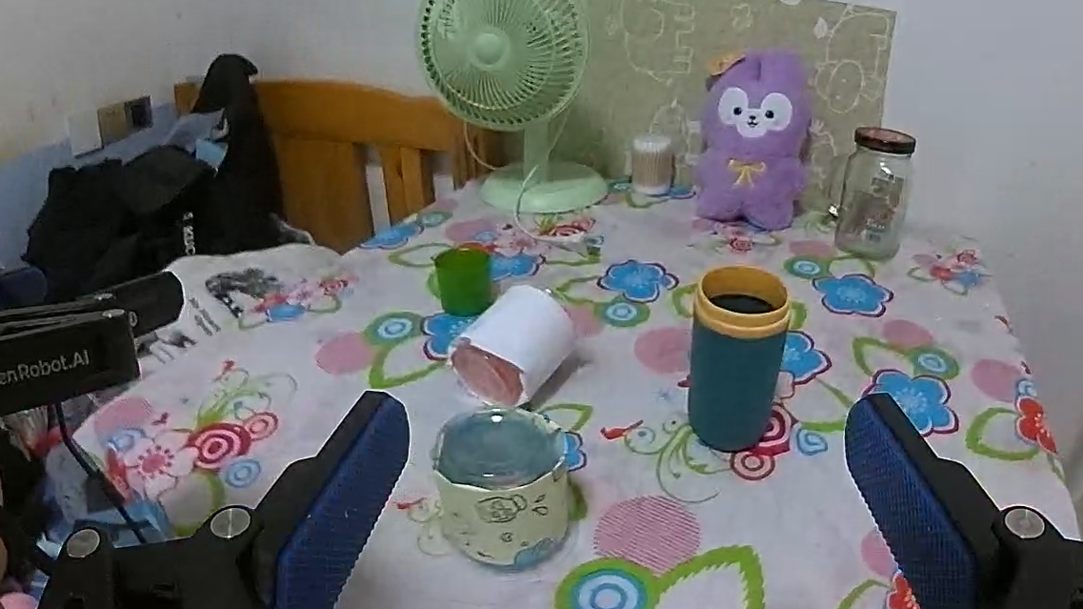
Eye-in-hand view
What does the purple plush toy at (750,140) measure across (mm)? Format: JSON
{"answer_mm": 132}
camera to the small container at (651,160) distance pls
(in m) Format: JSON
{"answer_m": 0.789}
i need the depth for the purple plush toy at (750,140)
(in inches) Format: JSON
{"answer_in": 26.9}
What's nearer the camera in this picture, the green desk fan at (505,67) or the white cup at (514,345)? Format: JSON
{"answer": "white cup"}
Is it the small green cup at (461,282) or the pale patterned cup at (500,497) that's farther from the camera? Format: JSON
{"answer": "small green cup"}
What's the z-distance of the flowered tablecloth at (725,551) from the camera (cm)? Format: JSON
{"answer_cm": 28.8}
